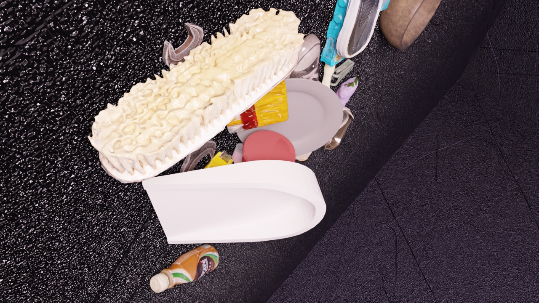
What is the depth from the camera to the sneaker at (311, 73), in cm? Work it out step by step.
Edges: (299, 50), (340, 142)
True size parallel to the image plane ≈ 17.6 cm
Apparent size = √((340 - 299)² + (142 - 50)²) = 101 px
Focal length ≈ 390 px
Depth = focal length · true size / apparent size = 390 · 17.6 / 101 = 68.0 cm
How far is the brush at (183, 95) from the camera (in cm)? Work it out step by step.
Edges: (98, 152), (300, 20)
True size parallel to the image plane ≈ 26.3 cm
Apparent size = √((300 - 98)² + (152 - 20)²) = 241 px
Depth = focal length · true size / apparent size = 390 · 26.3 / 241 = 42.6 cm
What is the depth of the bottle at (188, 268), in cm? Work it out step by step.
Edges: (151, 289), (216, 250)
True size parallel to the image plane ≈ 15.5 cm
Apparent size = √((216 - 151)² + (289 - 250)²) = 76 px
Depth = focal length · true size / apparent size = 390 · 15.5 / 76 = 79.5 cm
